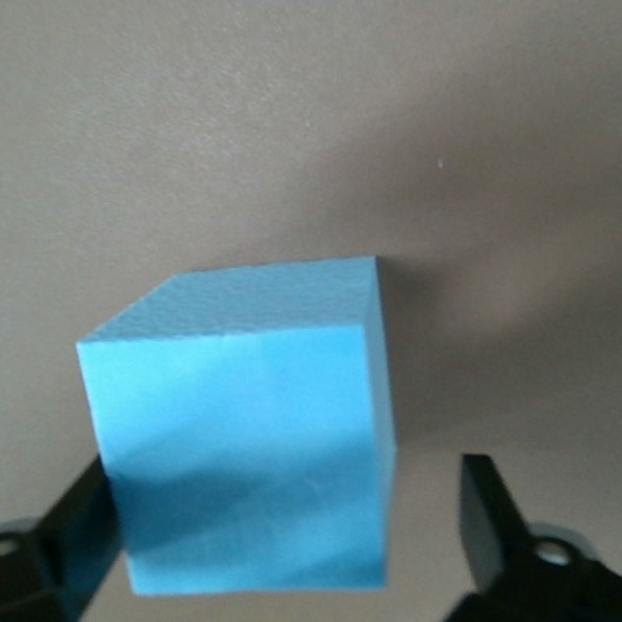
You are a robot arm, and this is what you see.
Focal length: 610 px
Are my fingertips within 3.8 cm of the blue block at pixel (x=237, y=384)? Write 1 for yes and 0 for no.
0
